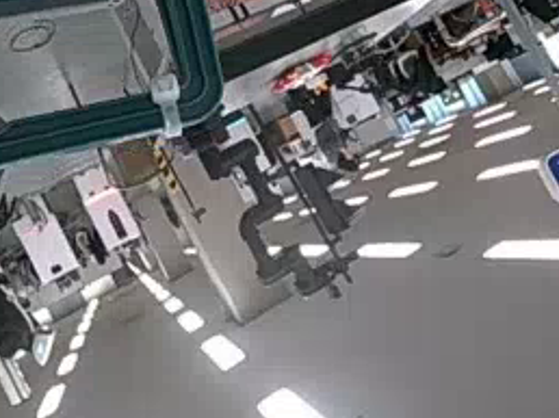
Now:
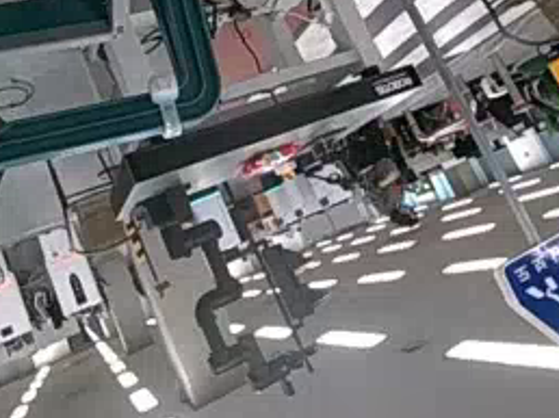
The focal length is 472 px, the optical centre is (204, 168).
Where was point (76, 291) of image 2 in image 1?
[116, 226]
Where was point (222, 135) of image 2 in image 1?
[246, 53]
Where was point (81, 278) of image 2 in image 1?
[118, 213]
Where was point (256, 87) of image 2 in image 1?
out of view
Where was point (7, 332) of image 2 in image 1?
[56, 269]
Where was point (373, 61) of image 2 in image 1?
out of view
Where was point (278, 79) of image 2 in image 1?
out of view
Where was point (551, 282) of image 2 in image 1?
out of view
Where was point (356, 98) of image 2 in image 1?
out of view
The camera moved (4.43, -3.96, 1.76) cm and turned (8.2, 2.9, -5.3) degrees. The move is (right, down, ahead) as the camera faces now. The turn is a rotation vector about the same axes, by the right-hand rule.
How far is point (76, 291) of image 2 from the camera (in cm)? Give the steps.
Same point in image 1: (116, 226)
Lens distortion: small
Without the rotation = (116, 226) rotated by (-8.2, -2.9, 5.3) degrees = (80, 287)
Parallax in x = 80 - 76 = 4 px, too small to triangulate
Depth by eye ~ 583.6 cm
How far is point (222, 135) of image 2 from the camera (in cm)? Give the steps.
Same point in image 1: (246, 53)
Lens distortion: small
Without the rotation = (246, 53) rotated by (-8.2, -2.9, 5.3) degrees = (228, 126)
Parallax in y = 126 - 135 = -9 px, too small to triangulate
Depth by eye ~ 153.7 cm
